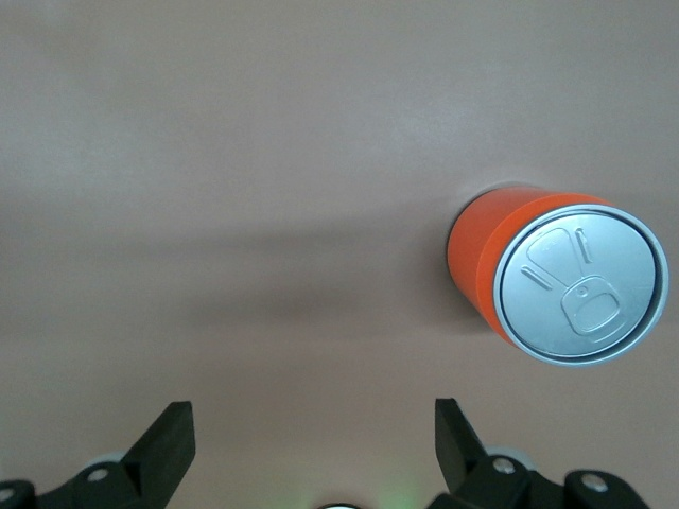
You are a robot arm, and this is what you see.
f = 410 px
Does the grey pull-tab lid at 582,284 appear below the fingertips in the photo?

no

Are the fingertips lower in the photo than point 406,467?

no

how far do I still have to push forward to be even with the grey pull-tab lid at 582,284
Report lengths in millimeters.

232

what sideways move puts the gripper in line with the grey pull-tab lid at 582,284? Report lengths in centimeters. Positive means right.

24.7

